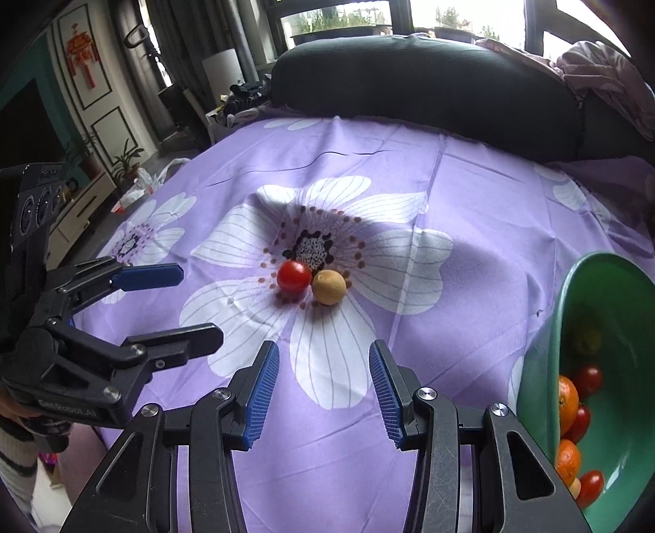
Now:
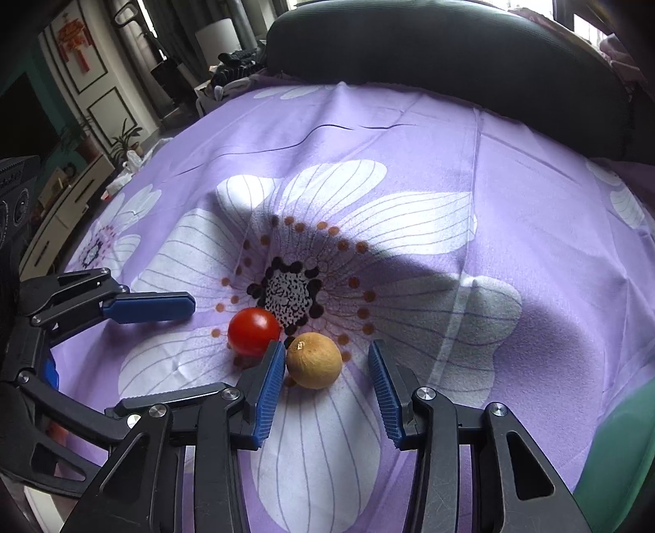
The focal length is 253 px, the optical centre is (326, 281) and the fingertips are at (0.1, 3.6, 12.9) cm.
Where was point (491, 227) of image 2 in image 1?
[438, 209]
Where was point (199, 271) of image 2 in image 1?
[247, 242]
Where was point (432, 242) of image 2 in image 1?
[399, 218]
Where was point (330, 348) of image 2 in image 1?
[338, 277]
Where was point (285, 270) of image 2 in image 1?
[310, 237]
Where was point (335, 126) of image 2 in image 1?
[335, 153]
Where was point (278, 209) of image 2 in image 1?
[305, 202]
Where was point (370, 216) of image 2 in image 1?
[361, 206]
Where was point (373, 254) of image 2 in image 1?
[364, 222]
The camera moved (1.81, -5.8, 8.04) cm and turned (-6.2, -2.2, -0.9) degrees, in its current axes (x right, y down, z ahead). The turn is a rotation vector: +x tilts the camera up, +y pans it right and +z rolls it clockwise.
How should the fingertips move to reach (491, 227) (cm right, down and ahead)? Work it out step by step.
Match in image 1: (438, 209)
Lens distortion: large, but it mostly cancels out here
Without the rotation = (438, 209) rotated by (6.2, 2.2, 0.9) degrees = (456, 179)
Shift in y = 179 − 227 = -48 px
Pixels from centre = 179 − 281 = -102 px
Depth = (focal length × move down − pixels from centre × move ahead) / shift = (253 × (-5.8) − (-102) × 8.04) / (-48) = (-1467.4 − (-820.08)) / (-48) = -647.32 / (-48) = 13.5 cm
Right of the camera ≈ 10.6 cm
Down from the camera ≈ -3.5 cm
From the fingertips = (right, down, depth) − fingertips = (10.6, -3.5, 13.5) − (0.1, 3.6, 12.9) = (10.5, -7.1, 0.6) cm
Is that point where the fingertips would close? no
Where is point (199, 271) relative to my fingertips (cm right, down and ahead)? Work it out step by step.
Match in image 1: (247, 242)
Lens distortion: too large to triangulate
Estimated depth ≈ 15.6 cm
Right of the camera ≈ -8.6 cm
Down from the camera ≈ -0.7 cm
From the fingertips = (right, down, depth) − fingertips = (-8.6, -0.7, 15.6) − (0.1, 3.6, 12.9) = (-8.7, -4.3, 2.7) cm
Is that point where the fingertips would close? no
